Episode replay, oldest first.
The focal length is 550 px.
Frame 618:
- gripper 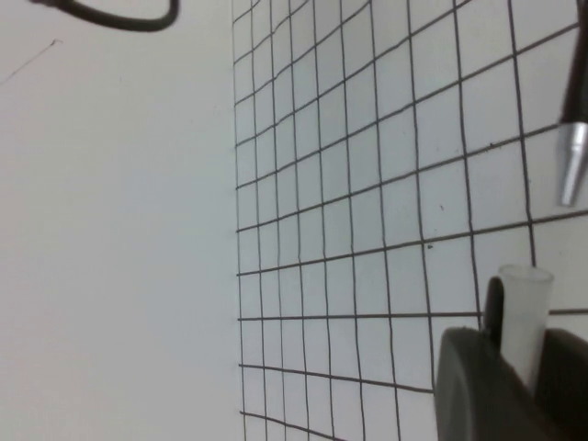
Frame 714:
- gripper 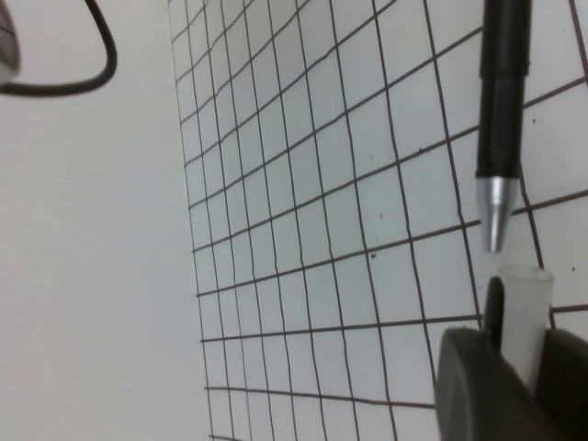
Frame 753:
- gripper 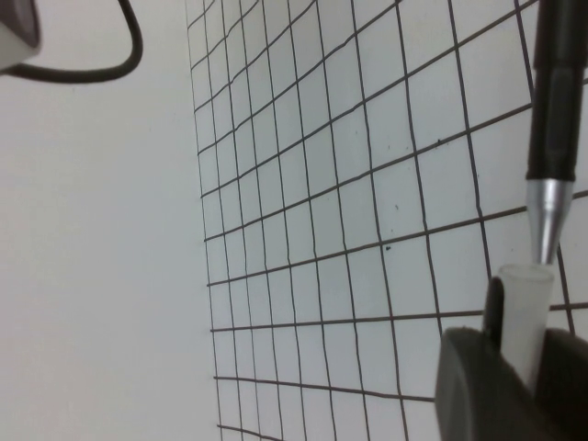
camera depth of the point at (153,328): 21.4 inches
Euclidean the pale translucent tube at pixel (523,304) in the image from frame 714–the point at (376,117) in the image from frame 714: 10.2 inches
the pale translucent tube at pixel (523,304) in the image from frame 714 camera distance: 4.4 inches
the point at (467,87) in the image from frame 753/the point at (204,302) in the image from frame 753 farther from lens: the point at (204,302) in the image from frame 753
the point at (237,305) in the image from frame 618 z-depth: 23.4 inches
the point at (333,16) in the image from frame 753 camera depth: 16.0 inches
